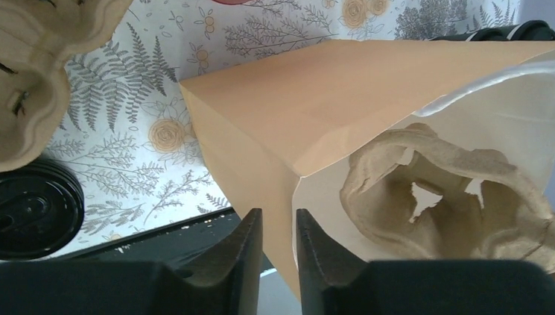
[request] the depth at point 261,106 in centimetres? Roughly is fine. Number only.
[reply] 22
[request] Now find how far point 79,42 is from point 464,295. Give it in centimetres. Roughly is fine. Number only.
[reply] 30
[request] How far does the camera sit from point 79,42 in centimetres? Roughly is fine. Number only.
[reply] 25
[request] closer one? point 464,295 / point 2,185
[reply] point 464,295
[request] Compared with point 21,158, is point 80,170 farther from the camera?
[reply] Yes.
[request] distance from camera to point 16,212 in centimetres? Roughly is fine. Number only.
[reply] 30
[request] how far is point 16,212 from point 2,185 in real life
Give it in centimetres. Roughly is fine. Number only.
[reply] 3
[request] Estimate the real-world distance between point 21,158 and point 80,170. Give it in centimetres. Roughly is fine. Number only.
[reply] 9
